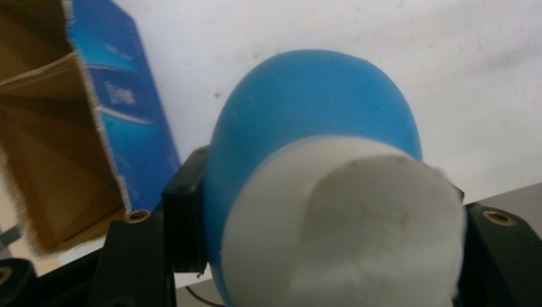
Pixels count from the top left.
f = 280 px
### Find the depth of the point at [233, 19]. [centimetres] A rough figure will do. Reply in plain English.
Maybe 38 centimetres.

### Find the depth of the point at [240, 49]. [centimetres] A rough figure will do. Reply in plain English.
Maybe 38 centimetres.

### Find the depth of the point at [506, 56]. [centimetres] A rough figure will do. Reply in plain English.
Maybe 39 centimetres.

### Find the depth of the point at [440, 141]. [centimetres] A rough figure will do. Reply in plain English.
Maybe 40 centimetres.

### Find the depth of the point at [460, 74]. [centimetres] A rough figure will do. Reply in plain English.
Maybe 39 centimetres.

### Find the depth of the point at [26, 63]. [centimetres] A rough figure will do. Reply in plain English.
Maybe 30 centimetres.

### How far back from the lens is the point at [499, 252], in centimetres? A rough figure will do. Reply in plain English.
It's roughly 6 centimetres from the lens.

